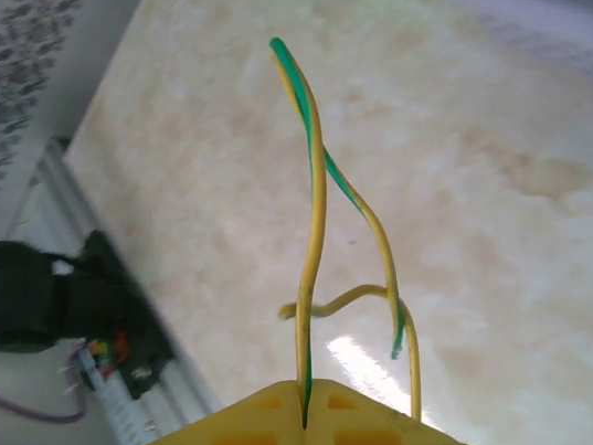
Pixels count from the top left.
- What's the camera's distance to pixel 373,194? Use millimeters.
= 302
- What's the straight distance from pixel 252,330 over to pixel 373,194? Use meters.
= 0.144
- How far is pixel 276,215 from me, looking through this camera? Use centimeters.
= 35.1
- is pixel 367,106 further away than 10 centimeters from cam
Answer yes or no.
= yes
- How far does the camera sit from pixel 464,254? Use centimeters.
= 25.7
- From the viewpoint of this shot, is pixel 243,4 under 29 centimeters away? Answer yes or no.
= no
